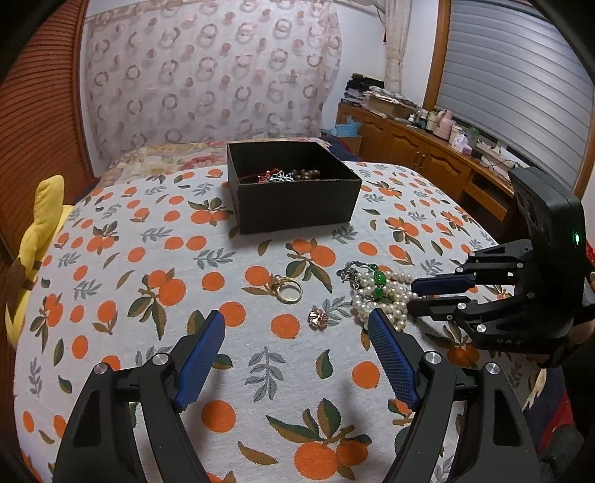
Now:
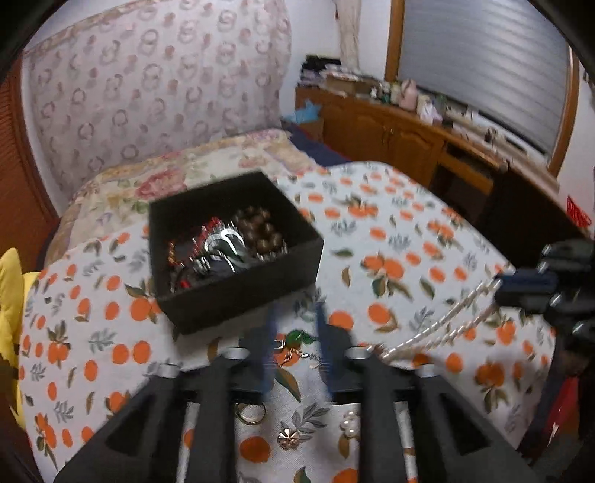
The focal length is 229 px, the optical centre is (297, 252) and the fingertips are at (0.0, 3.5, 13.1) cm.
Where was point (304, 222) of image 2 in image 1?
[349, 172]
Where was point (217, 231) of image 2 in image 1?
[278, 176]
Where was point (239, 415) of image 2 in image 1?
[277, 295]
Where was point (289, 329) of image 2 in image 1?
[327, 244]
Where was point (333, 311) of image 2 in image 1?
[361, 241]
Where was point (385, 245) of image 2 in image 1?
[405, 215]
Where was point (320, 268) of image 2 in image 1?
[353, 216]
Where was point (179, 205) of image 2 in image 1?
[252, 152]
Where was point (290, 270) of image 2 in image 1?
[334, 202]
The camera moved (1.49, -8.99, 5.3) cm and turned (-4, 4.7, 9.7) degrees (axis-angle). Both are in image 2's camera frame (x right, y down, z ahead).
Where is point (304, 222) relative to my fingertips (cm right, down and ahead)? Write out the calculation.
Match in image 1: (349, 172)
Lens distortion: too large to triangulate
Depth ~ 18.7 cm
Right of the camera = (x - centre x) * depth / focal length = (304 - 297) * 18.7 / 229 = 0.6 cm
Down from the camera = (y - centre y) * depth / focal length = (222 - 252) * 18.7 / 229 = -2.4 cm
From the fingertips = (right, down, depth) - fingertips = (0.6, -2.4, 18.7) - (0.0, 3.5, 13.1) = (0.6, -5.9, 5.6) cm
Is that point where the fingertips would close? no
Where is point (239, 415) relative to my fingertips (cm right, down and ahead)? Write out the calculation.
Match in image 1: (277, 295)
Lens distortion: too large to triangulate
Depth ~ 12.7 cm
Right of the camera ~ -4.0 cm
Down from the camera ~ 11.4 cm
From the fingertips = (right, down, depth) - fingertips = (-4.0, 11.4, 12.7) - (0.0, 3.5, 13.1) = (-4.0, 7.9, -0.4) cm
Is that point where the fingertips would close? no
